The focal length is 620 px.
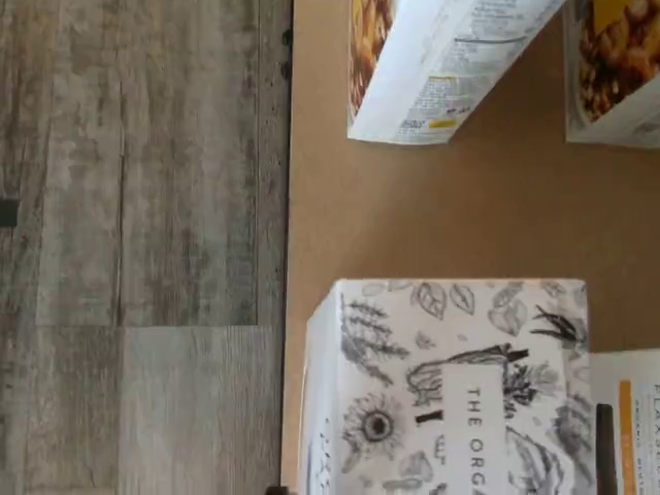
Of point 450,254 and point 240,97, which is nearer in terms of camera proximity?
point 450,254

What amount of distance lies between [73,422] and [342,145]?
0.23 meters

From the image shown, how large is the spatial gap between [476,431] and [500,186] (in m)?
0.23

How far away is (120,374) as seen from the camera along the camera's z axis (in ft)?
1.27

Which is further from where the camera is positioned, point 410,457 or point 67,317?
point 67,317

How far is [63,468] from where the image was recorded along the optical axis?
374 millimetres

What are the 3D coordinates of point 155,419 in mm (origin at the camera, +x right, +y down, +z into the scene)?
(-113, 99, 385)

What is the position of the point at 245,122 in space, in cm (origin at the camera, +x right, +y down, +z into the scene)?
(-6.3, -9.3, 42.3)

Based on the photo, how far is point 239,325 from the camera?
1.313 ft

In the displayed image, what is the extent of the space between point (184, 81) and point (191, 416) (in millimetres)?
220

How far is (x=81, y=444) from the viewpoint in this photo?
14.87 inches

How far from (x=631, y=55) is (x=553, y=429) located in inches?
8.55

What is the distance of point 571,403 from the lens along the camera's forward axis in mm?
150

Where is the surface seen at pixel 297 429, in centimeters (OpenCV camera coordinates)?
(-2.1, 8.7, 31.8)

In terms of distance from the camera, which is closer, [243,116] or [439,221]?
[439,221]

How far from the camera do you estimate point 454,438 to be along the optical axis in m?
0.15

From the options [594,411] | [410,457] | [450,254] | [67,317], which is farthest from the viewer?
[67,317]

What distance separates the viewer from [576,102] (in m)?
0.35

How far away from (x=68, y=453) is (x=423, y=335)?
306mm

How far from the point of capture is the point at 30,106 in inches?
16.06

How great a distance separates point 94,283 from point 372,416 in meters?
0.30

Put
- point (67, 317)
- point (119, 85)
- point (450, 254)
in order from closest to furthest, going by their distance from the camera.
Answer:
1. point (450, 254)
2. point (67, 317)
3. point (119, 85)

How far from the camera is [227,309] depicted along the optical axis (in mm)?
401
